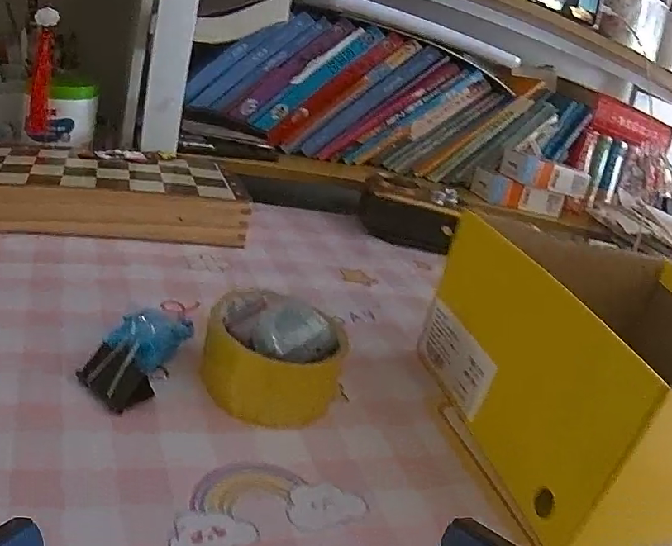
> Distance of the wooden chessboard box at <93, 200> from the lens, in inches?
Roughly 19.7 inches.
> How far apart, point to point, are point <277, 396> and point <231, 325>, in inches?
Approximately 1.9 inches.
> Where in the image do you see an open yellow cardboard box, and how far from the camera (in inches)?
<618, 406>, 10.8 inches
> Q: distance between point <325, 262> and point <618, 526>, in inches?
It comes to 14.5 inches.
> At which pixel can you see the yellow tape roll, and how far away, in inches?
<273, 357>, 13.0 inches
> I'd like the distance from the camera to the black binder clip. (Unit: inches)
Estimated at 12.7 inches.
